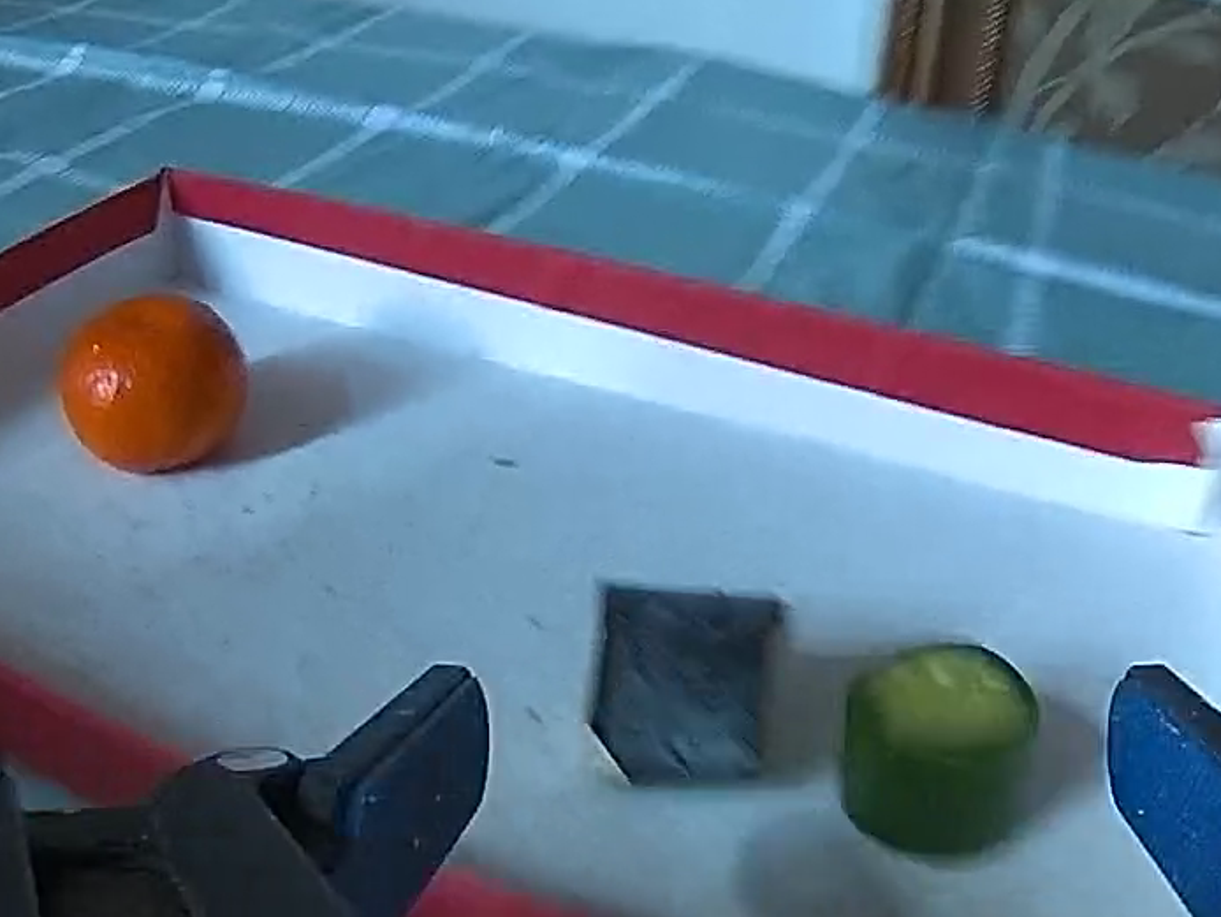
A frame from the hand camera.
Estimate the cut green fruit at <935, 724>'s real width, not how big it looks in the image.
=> 30 mm
